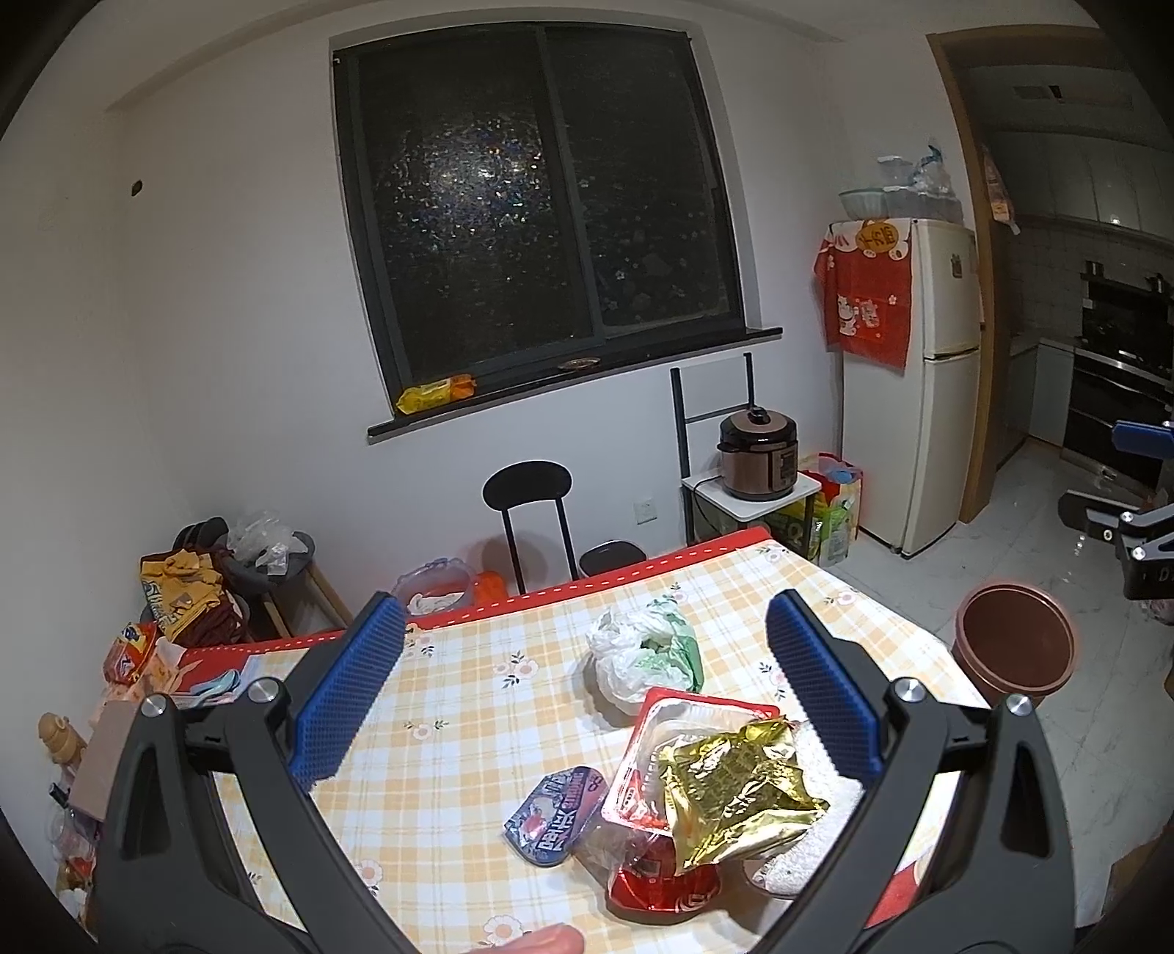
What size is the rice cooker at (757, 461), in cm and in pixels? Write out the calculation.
True span ≈ 31.4 cm
Edge pixels: (757, 406), (757, 500)
Span in the image = 500 - 406 = 94 px
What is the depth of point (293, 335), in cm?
111.6
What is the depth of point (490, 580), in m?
1.437
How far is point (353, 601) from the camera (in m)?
1.426
